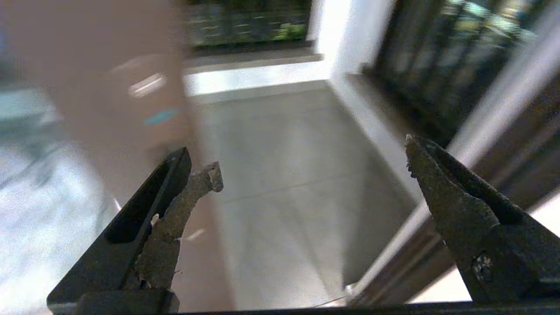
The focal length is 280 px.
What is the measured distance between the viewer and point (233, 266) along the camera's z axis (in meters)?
1.214

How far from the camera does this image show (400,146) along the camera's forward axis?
147.0 cm

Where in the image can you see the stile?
(109, 87)
